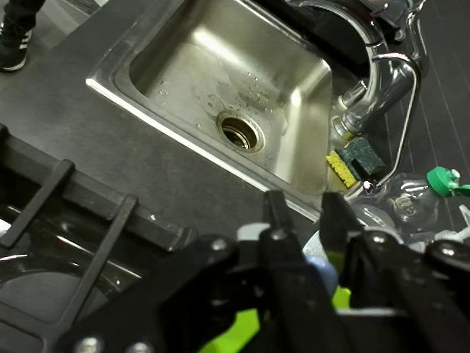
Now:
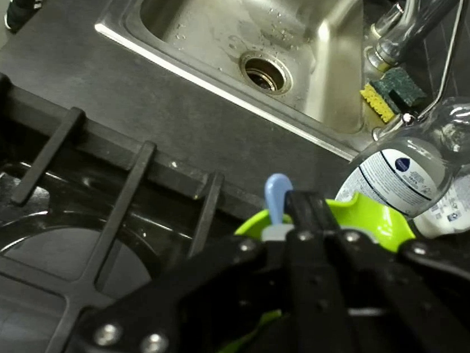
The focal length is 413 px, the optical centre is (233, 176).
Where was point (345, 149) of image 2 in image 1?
[310, 210]
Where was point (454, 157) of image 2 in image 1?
[404, 226]
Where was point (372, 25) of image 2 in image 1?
[340, 97]
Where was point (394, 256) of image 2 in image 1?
on the gripper
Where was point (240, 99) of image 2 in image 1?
[215, 157]
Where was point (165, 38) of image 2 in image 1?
[149, 92]
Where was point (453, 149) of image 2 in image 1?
[403, 219]
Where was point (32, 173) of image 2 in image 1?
[23, 218]
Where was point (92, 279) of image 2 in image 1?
[71, 321]
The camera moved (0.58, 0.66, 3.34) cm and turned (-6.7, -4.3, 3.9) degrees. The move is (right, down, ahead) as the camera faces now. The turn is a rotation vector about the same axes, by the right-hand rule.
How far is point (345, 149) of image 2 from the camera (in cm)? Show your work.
Match in image 1: (310, 210)
Lens distortion: small
With the camera's turn undone = (310, 210) rotated by (6.7, 4.3, -3.9) degrees = (343, 155)
Disparity in y = 155 - 149 = 6 px, too small to triangulate
Depth by eye: about 55.8 cm
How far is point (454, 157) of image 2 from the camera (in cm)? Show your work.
Match in image 1: (404, 226)
Lens distortion: small
With the camera's turn undone = (404, 226) rotated by (6.7, 4.3, -3.9) degrees = (442, 165)
Disparity in x = 442 - 454 = -12 px
Pixels from centre = 442 - 233 = 209 px
Depth = (focal length * move right - pixels from centre * move ahead) / disparity = (413 * 0.58 - 209 * 3.34) / (-12) = (239.54 - 698.06) / (-12) = -458.52 / (-12) = 38.2 cm
